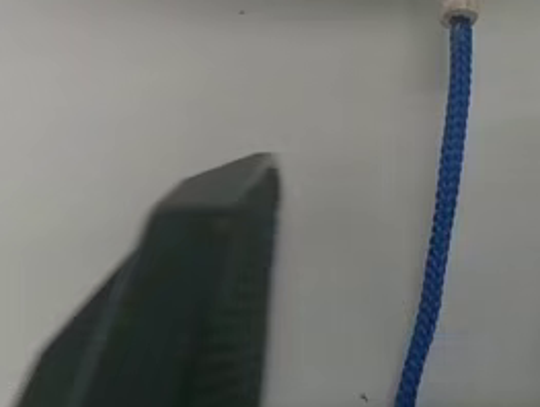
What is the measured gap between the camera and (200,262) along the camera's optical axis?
2.79 inches

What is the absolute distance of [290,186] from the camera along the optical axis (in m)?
0.10

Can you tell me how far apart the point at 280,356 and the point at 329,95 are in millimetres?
35

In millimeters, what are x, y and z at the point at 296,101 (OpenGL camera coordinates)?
(4, 14, -110)

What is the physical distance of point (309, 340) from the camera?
0.10 m

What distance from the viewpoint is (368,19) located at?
0.12 metres

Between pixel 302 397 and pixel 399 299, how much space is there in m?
0.01

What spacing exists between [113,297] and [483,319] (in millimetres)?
44

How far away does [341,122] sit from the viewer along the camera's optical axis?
4.20 inches

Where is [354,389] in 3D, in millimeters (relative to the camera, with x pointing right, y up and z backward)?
(9, -20, -92)

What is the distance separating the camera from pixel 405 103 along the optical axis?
0.11 meters

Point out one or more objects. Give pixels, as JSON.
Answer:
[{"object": "lace", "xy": [430, 288]}]

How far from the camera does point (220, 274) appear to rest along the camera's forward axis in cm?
7.0

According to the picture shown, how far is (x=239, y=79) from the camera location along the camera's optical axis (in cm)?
11.3

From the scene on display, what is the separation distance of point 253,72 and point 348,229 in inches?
1.10
